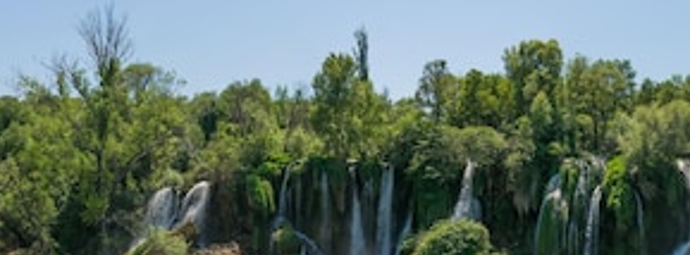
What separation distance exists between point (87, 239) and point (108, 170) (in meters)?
9.76

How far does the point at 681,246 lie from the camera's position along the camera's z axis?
41.4 m

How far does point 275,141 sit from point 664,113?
901 inches

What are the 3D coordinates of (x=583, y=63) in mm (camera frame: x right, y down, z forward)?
(15814, -4243, 58977)

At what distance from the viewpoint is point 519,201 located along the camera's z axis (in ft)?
150

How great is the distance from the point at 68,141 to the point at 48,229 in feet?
21.2

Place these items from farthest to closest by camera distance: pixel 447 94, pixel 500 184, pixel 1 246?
pixel 447 94, pixel 1 246, pixel 500 184

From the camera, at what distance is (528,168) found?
151 feet

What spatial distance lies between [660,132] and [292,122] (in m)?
37.3

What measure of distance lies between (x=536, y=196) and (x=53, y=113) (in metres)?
28.0

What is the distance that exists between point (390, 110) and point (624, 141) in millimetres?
21571

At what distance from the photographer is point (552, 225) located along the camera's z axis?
42.9 m

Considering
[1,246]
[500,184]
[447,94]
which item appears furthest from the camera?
[447,94]

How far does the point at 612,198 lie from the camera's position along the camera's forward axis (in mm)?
41732

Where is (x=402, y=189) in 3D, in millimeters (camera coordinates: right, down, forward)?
(3221, 3518, 49633)

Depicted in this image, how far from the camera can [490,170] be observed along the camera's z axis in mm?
47468

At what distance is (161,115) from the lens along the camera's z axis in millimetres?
47287

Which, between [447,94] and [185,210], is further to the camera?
[447,94]

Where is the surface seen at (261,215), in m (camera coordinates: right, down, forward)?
(-4.86, 5.13, 50.74)

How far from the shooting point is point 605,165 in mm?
44203

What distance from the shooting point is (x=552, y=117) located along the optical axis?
5077 cm

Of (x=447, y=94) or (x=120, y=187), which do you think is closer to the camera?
(x=120, y=187)

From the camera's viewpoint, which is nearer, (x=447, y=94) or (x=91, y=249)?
(x=91, y=249)
